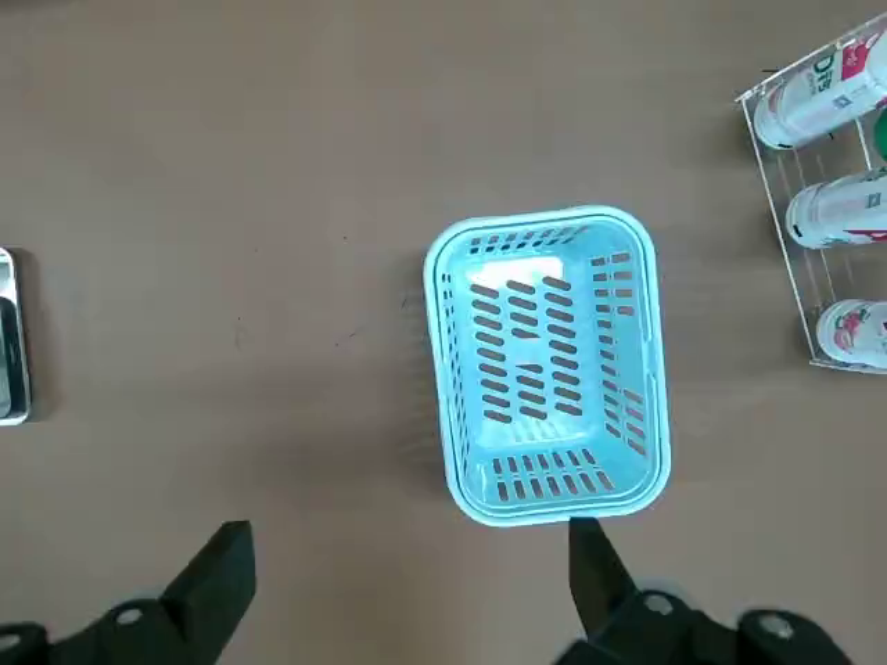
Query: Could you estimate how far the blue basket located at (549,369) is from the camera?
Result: Depth: 0.616 m.
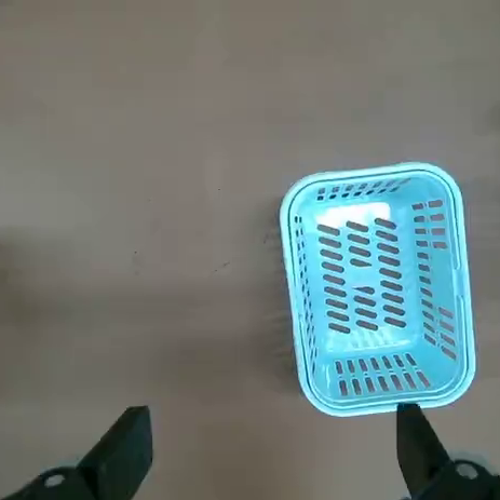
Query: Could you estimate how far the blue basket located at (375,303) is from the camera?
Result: Depth: 0.612 m.
